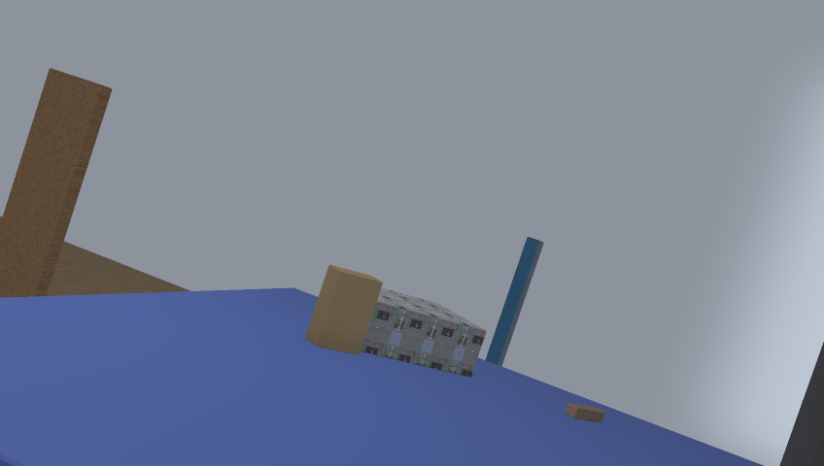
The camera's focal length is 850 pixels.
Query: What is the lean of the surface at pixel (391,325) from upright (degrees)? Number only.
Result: 0
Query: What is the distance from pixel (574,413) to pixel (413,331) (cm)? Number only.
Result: 25.9
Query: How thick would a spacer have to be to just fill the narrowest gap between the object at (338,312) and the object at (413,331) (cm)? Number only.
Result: 1.3
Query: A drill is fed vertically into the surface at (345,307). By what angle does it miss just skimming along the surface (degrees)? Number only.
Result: 0
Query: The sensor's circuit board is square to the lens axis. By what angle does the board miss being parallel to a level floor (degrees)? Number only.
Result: 88
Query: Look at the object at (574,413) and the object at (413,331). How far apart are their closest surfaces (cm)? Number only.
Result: 14.6
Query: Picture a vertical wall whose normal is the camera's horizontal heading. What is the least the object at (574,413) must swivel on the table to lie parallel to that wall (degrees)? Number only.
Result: 36
